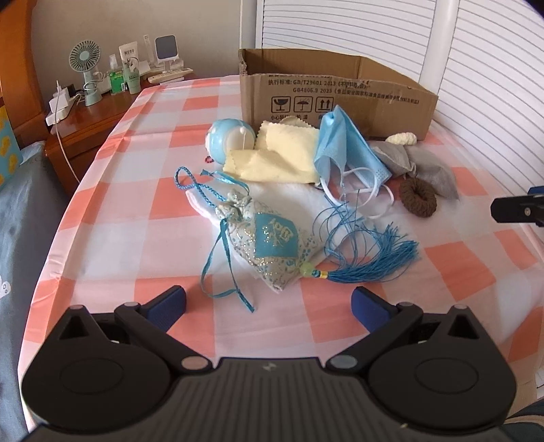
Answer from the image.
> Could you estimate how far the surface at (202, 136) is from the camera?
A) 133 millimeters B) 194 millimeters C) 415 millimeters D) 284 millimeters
D
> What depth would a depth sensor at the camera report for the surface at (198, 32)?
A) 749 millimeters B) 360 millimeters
A
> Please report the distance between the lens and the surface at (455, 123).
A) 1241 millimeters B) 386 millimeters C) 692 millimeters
B
